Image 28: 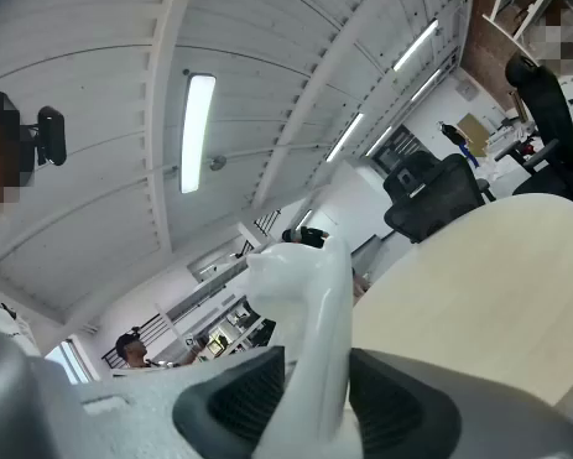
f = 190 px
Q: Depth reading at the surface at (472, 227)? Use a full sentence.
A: The z-distance from the camera to the surface at (472, 227) is 0.54 meters.
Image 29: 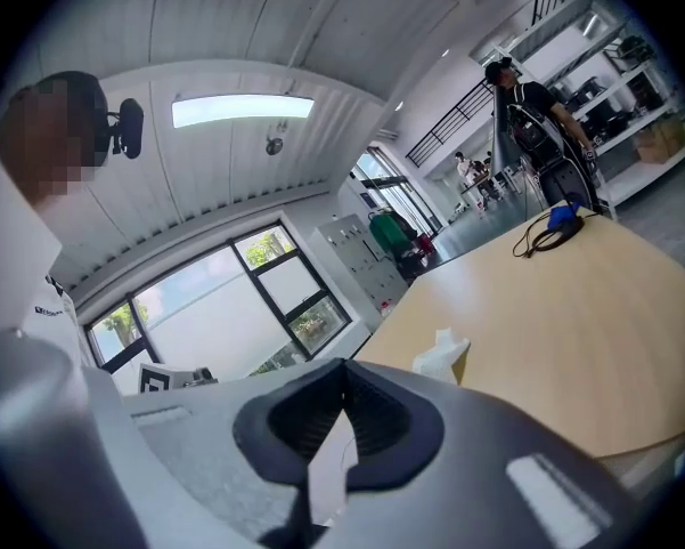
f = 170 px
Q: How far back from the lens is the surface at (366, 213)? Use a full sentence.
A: Seen from the camera, the surface at (366, 213) lies at a depth of 3.61 meters.
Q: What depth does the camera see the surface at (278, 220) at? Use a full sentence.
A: The surface at (278, 220) has a depth from the camera of 2.86 meters.
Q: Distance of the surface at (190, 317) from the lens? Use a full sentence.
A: Along the camera's viewing axis, the surface at (190, 317) is 1.79 meters out.
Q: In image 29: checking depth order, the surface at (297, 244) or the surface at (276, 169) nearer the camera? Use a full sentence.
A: For the surface at (297, 244) versus the surface at (276, 169), closer to the camera is the surface at (276, 169).
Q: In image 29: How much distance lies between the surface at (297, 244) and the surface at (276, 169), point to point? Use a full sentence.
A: Going straight from the surface at (297, 244) to the surface at (276, 169) covers 1.19 meters.
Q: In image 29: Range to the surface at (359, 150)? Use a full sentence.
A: From the look of it, the surface at (359, 150) is 2.48 meters from the camera.
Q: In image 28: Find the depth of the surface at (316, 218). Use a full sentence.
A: Measured from the camera, the surface at (316, 218) is 6.49 meters away.
